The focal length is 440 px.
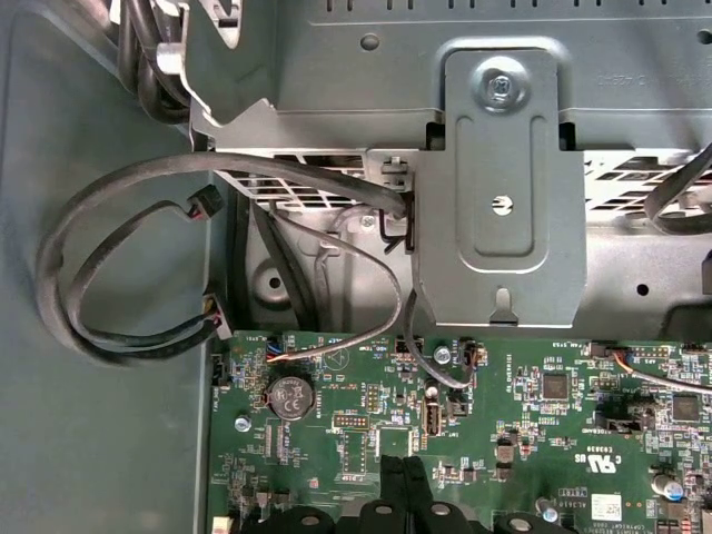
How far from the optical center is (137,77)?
0.440 feet

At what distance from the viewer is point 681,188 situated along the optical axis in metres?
0.141

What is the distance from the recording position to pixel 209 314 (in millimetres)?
181

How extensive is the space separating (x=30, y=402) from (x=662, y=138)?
184 mm

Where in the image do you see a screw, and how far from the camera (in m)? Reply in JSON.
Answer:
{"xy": [500, 85], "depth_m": 0.129}

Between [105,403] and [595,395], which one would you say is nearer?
[105,403]

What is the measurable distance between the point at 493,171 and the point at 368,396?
12.3cm

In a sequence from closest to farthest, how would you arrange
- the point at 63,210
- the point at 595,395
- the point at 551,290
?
the point at 63,210 → the point at 551,290 → the point at 595,395

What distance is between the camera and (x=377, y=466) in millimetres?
204

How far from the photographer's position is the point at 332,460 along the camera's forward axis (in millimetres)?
205

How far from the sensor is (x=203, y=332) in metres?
0.174

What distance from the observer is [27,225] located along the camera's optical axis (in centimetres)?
10.4

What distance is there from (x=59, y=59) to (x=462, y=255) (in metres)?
0.120

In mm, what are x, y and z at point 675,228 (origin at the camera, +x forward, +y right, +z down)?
(170, 125, -17)

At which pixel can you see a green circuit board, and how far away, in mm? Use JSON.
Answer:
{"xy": [523, 446], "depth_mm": 200}

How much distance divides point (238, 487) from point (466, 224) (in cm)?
16.6

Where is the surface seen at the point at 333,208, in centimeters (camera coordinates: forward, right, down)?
(21.7, -1.1, -3.1)

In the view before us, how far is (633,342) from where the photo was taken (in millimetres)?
202

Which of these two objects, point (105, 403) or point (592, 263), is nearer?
point (105, 403)
